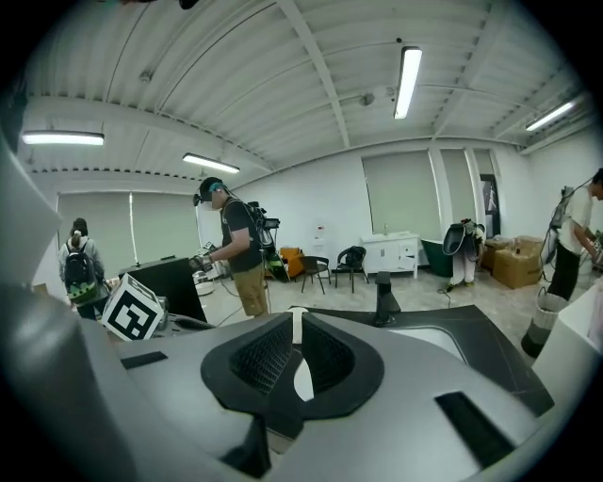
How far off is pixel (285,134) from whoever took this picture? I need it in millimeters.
2226 millimeters
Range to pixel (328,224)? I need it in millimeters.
3146 millimeters
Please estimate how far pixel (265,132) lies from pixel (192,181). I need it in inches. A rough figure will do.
102 inches
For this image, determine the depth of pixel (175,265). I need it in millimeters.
575 millimeters
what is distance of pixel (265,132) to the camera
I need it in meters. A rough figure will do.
2.09 meters
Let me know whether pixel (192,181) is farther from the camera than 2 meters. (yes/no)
yes
